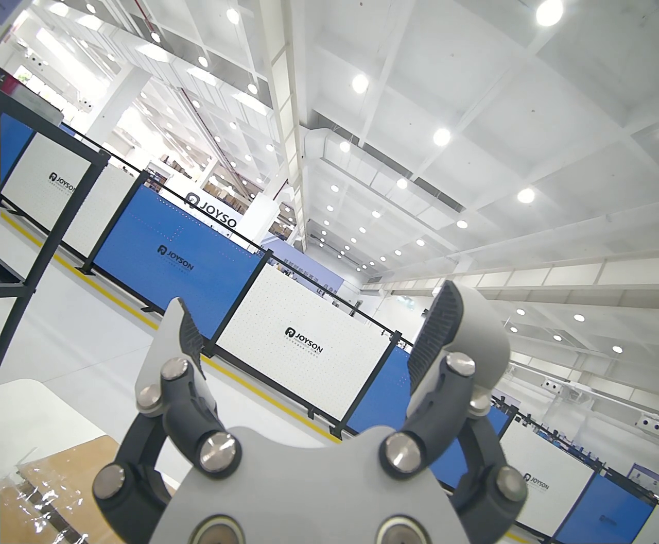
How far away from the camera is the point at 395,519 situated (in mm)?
47

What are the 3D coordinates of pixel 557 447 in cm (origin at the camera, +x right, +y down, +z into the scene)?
(240.2, 170.6, 233.3)

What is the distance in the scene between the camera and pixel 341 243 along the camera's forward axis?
7.032 metres

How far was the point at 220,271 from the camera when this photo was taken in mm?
2300

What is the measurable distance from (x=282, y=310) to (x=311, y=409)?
3.063ft

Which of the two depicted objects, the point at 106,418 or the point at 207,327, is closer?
the point at 106,418

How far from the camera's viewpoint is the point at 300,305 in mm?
2326

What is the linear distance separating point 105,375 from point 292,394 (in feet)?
4.626

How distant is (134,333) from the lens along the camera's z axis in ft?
6.393

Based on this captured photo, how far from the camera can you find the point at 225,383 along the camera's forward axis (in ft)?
6.805

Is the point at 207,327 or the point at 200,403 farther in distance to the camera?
the point at 207,327

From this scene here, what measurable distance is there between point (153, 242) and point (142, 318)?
0.693 m

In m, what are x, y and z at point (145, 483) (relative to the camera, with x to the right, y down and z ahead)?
(-0.049, 0.057, 0.067)

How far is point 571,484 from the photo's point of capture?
2.303 m

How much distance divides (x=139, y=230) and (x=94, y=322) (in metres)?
0.896

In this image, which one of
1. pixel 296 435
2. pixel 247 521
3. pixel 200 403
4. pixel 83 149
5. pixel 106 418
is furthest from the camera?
pixel 296 435

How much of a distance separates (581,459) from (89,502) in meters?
3.955

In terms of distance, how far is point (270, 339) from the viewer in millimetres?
2300

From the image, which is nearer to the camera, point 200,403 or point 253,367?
point 200,403

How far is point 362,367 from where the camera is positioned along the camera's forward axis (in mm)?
2338

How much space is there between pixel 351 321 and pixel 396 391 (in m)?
0.773

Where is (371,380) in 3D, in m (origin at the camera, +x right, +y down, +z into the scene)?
(0.466, 0.967, 2.332)

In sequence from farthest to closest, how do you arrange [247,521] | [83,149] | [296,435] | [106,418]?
[296,435], [106,418], [83,149], [247,521]
